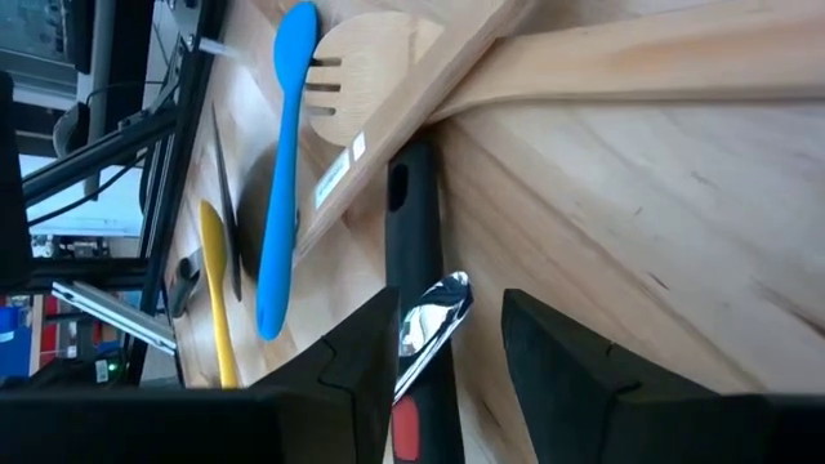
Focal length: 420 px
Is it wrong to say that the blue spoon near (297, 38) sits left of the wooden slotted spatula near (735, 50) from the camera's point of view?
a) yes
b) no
b

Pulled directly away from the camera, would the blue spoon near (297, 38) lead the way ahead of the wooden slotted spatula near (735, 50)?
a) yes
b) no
a

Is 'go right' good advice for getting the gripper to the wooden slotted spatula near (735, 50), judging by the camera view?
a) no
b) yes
b

